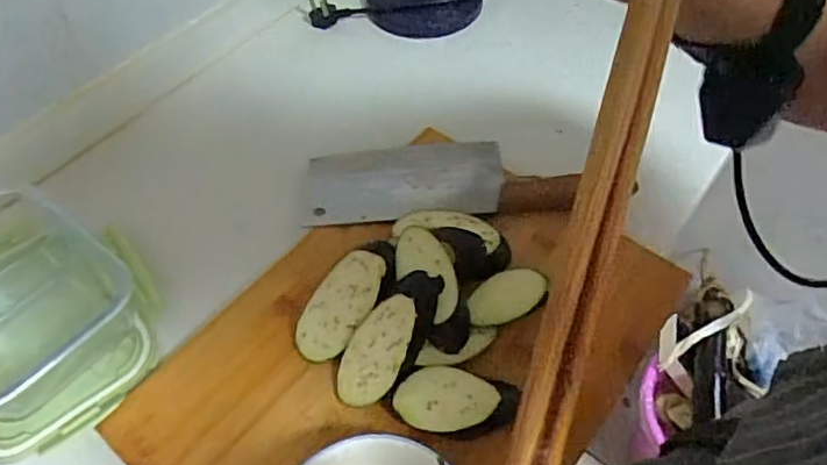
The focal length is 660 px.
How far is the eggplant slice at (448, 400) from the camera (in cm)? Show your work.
Edges: (395, 390), (513, 417)
Actual size ≈ 8.9 cm
Size in the image = √((513 - 395)² + (417 - 390)²) = 121 px
Distance = focal length × actual size / size in the image = 660 × 8.9 / 121 = 48.5 cm
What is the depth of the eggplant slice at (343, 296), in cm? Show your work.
Edges: (385, 243), (303, 357)
Actual size ≈ 11.1 cm
Size in the image = √((385 - 303)² + (357 - 243)²) = 140 px
Distance = focal length × actual size / size in the image = 660 × 11.1 / 140 = 52.3 cm
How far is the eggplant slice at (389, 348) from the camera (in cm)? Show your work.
Edges: (429, 276), (343, 404)
Actual size ≈ 11.6 cm
Size in the image = √((429 - 343)² + (404 - 276)²) = 154 px
Distance = focal length × actual size / size in the image = 660 × 11.6 / 154 = 49.7 cm
